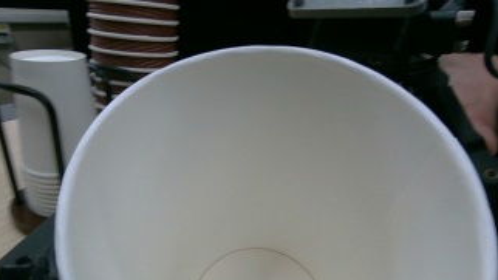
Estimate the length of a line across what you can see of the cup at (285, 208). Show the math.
Actual span ≈ 7.7 cm
Edges: (57, 208), (489, 208)
Apparent span = 489 − 57 = 432 px
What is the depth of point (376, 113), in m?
0.076
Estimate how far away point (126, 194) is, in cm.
8.3
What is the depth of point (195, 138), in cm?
9.4
